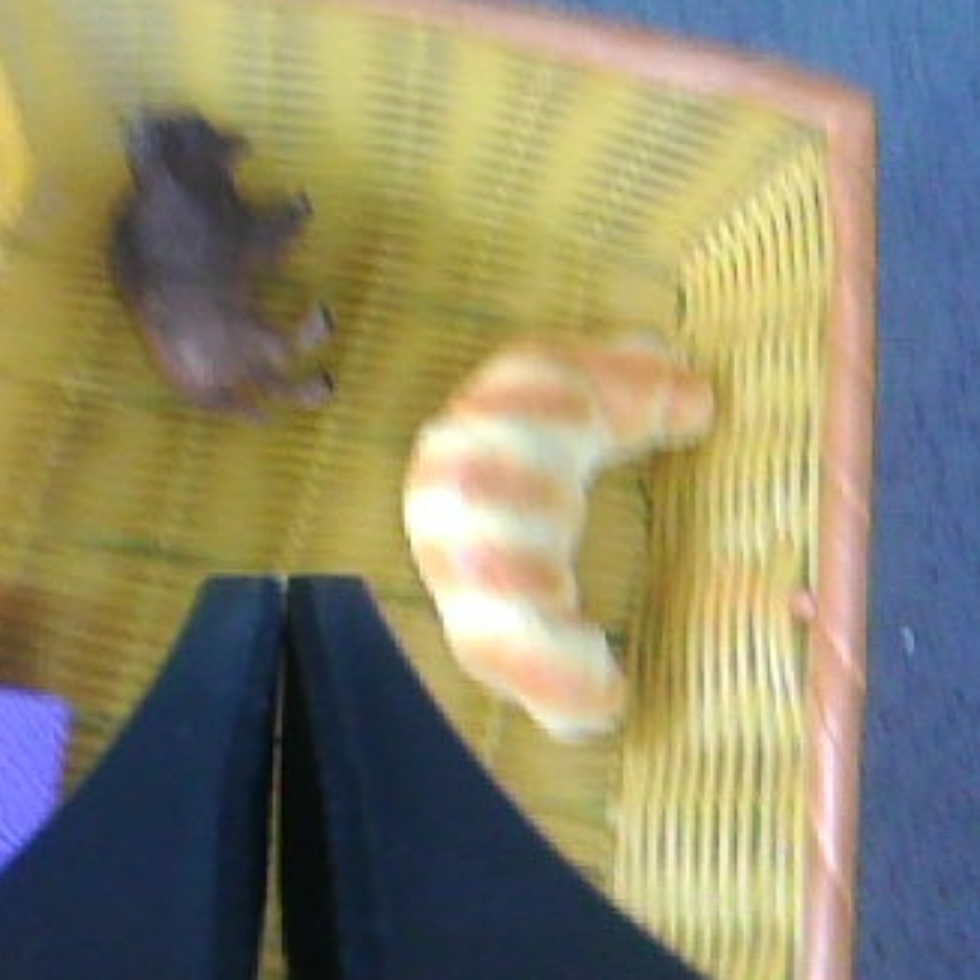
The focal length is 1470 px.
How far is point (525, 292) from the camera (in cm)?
46.4
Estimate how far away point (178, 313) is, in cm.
42.5
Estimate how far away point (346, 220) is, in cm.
46.6
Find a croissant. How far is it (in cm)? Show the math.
Position in the image: (507, 463)
Opposite edges: (483, 685), (593, 340)
Span in the image = √((593 − 483)² + (685 − 340)²) = 362 px
Real span ≈ 10.2 cm
Distance = focal length × real span ÷ span in the image = 1470 × 10.2 ÷ 362 = 41.4 cm
